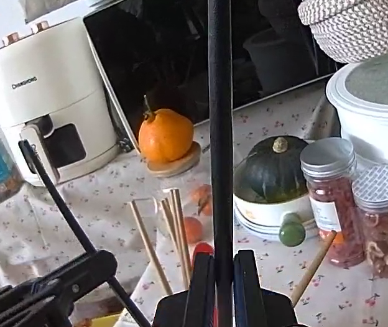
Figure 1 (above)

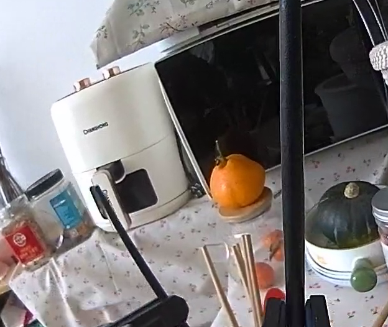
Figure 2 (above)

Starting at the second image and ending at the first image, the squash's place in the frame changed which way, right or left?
Left
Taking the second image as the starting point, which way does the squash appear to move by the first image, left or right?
Left
